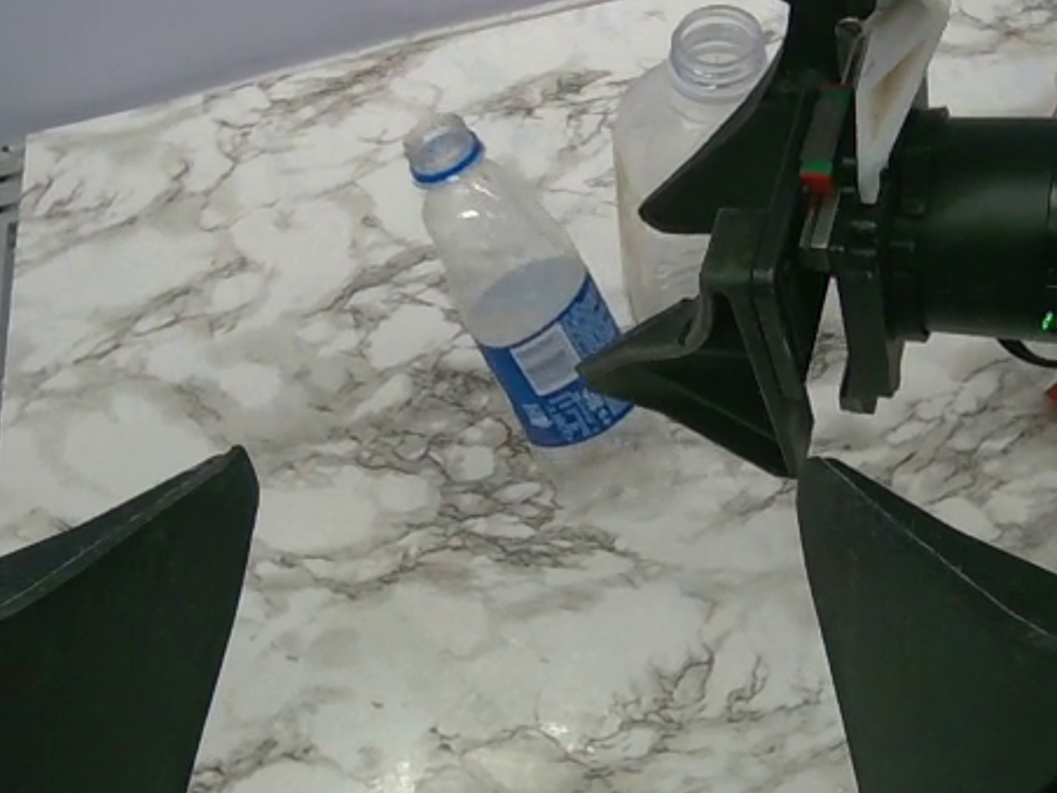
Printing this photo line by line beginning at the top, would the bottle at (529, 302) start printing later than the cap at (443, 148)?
Yes

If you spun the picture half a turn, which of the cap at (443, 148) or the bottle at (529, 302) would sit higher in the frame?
The bottle

